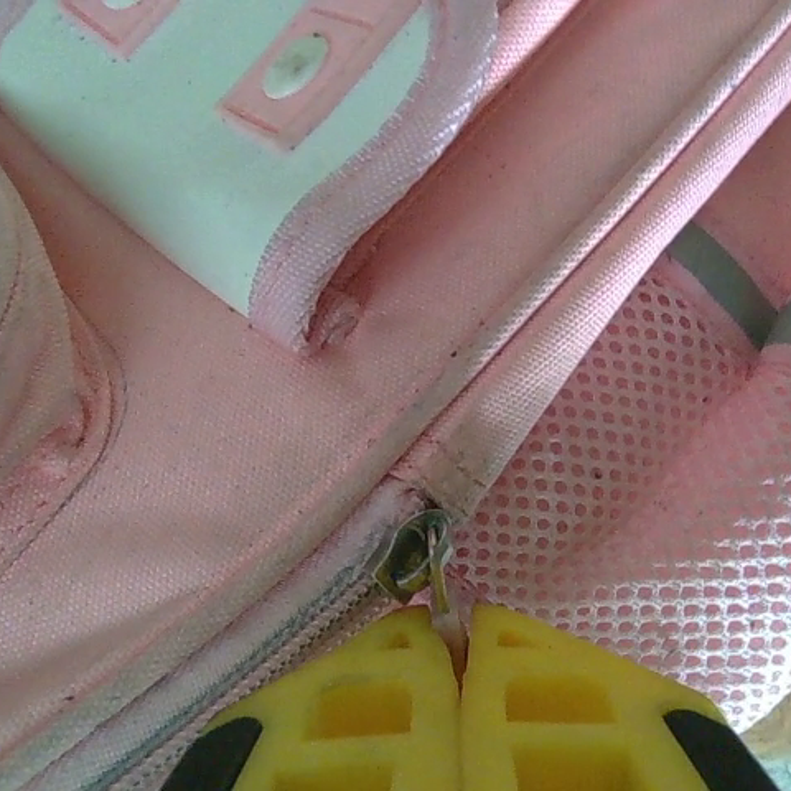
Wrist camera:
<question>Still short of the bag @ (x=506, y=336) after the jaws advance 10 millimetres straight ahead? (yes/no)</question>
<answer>Yes.</answer>
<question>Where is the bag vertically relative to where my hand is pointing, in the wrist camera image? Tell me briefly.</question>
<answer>That's 37 millimetres up, gripper frame.</answer>
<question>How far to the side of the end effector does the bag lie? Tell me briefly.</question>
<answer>Estimate: 7 millimetres right.</answer>
